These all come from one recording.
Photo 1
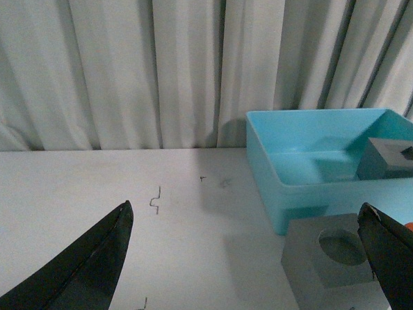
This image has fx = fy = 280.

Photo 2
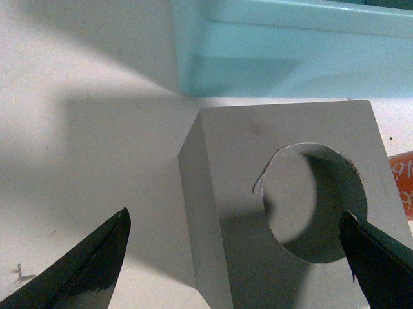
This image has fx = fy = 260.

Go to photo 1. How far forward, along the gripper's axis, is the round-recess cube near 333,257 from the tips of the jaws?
The round-recess cube near 333,257 lies ahead of the gripper tips, along the gripper axis, by 12.6 cm.
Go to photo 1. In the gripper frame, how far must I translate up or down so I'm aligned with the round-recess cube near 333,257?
The tool-frame vertical offset from the gripper line to the round-recess cube near 333,257 comes out to 18.9 cm down.
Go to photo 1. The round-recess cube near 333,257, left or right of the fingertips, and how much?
The arm's lateral step to align the jaws with the round-recess cube near 333,257 is 12.2 cm to the right.
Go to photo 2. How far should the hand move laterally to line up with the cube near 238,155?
Measured sideways from the fingers, the position of the cube near 238,155 is 0.4 cm to the right.
